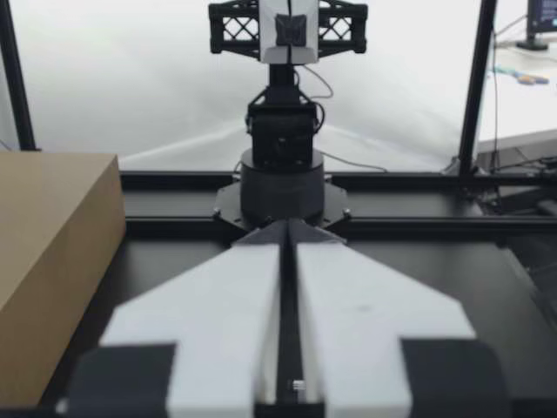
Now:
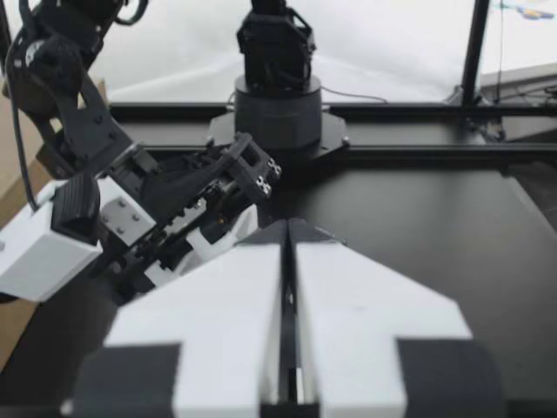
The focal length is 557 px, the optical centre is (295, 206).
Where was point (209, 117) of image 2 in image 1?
[215, 186]
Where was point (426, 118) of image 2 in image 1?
[425, 188]
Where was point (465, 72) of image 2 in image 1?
[462, 143]
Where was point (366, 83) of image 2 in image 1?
[367, 151]
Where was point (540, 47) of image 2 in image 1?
[534, 114]
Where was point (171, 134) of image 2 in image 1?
[178, 203]
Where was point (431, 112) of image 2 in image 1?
[430, 182]
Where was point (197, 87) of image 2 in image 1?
[204, 154]
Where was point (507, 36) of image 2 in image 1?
[503, 102]
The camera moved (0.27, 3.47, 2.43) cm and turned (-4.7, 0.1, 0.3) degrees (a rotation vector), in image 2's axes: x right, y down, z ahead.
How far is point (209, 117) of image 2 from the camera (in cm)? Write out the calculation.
In image 1: (215, 186)
Lens distortion: small
With the camera's turn undone = (215, 186) rotated by (4.7, -0.1, -0.3) degrees = (213, 140)
Shift in y = 140 - 117 = 23 px
Pixels from centre = 140 - 206 = -66 px
Depth = (focal length * move down - pixels from centre * move ahead) / shift = (557 * 3.47 - (-66) * 2.43) / 23 = (1932.79 - (-160.38)) / 23 = 2093.17 / 23 = 91.0 cm
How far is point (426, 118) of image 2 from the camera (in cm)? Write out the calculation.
In image 1: (425, 188)
Lens distortion: small
With the camera's turn undone = (425, 188) rotated by (4.7, -0.1, -0.3) degrees = (425, 141)
Shift in y = 141 - 118 = 23 px
Pixels from centre = 141 - 206 = -65 px
Depth = (focal length * move down - pixels from centre * move ahead) / shift = (557 * 3.47 - (-65) * 2.43) / 23 = (1932.79 - (-157.95)) / 23 = 2090.74 / 23 = 90.9 cm
